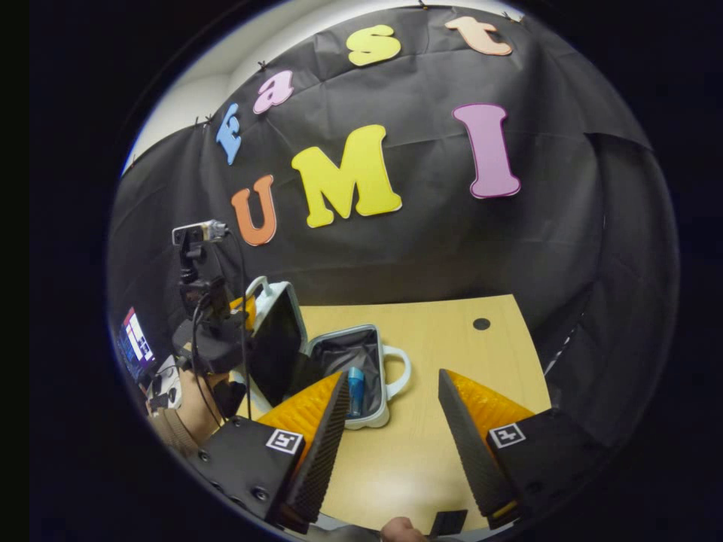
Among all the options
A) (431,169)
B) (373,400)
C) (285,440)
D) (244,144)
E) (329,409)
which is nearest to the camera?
(285,440)

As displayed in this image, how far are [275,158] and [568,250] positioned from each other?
107.0 centimetres

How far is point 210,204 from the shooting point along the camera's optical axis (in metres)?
0.970

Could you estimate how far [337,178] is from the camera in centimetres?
74.5

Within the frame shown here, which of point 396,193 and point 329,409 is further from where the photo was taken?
point 396,193

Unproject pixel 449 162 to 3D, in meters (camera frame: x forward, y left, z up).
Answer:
(0.606, -0.237, 0.351)

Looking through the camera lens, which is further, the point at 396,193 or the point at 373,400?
the point at 396,193

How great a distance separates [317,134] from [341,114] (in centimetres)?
11.3

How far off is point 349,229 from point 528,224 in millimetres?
569

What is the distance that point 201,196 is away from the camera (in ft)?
3.308

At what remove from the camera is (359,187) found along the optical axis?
0.735 meters

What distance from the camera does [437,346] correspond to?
2.086 ft

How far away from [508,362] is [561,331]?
45.7 centimetres

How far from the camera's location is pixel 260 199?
89.3cm

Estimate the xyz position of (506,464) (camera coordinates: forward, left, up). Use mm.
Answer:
(43, -44, -68)

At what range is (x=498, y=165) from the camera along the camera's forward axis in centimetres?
55.8

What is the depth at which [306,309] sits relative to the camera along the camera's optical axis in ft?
3.354

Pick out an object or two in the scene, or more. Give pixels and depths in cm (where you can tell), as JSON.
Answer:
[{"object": "wooden table", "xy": [436, 421], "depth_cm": 41.5}, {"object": "suitcase", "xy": [330, 354], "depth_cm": 67.6}, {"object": "blue bottle", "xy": [355, 390]}, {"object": "lid", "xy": [278, 339]}, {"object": "pale loop handle", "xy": [398, 370]}]
